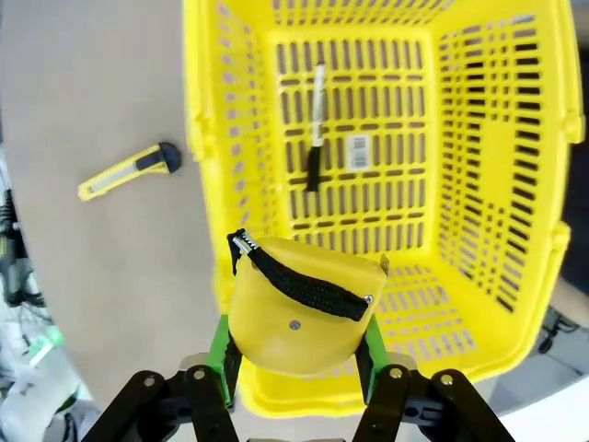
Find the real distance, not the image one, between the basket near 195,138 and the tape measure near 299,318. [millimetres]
108mm
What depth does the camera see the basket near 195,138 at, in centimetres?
16.6cm
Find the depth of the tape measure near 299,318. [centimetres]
11.7cm
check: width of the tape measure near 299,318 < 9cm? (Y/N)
Y
